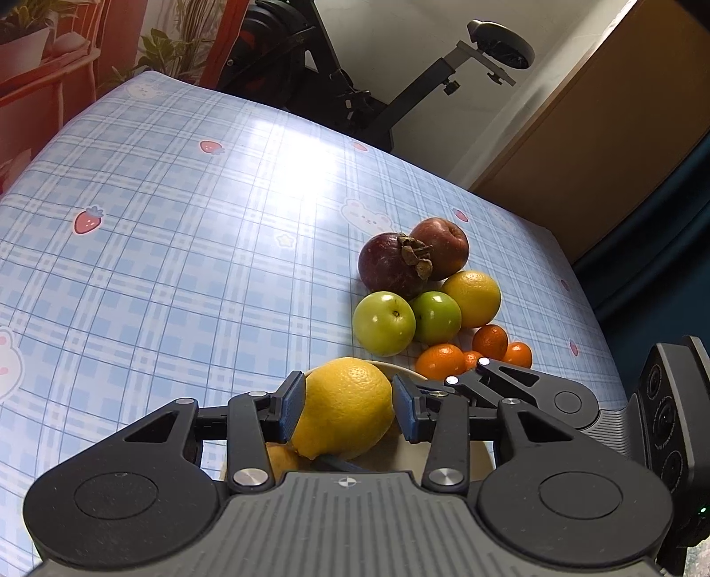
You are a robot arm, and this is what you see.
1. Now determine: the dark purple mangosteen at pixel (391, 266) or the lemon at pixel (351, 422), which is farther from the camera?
Farther: the dark purple mangosteen
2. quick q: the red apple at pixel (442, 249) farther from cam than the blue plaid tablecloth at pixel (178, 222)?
yes
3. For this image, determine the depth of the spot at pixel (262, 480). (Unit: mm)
61 millimetres, roughly.
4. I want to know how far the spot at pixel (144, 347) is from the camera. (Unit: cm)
I'd say 17.9 centimetres.
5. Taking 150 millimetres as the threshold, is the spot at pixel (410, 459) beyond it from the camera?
yes
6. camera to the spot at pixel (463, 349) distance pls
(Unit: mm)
Roughly 307 millimetres.
